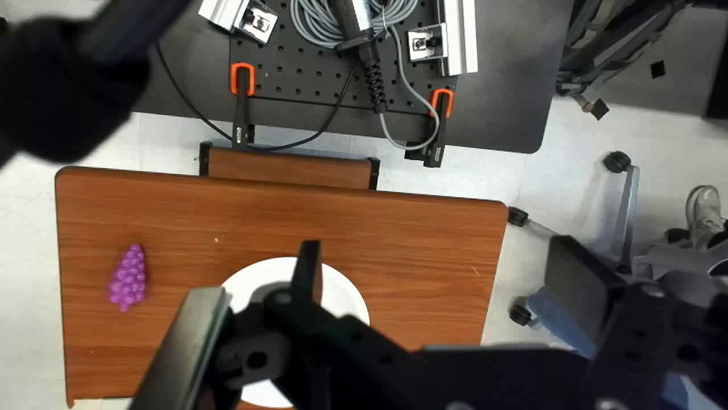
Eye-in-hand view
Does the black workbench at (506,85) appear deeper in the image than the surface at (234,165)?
No.
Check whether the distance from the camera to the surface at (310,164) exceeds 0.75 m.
Yes.
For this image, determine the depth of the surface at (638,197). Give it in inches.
Roughly 58.3 in from the viewpoint.
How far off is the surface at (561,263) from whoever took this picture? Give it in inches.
6.0 in or so.
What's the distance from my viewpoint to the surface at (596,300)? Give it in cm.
13.1 cm, roughly.
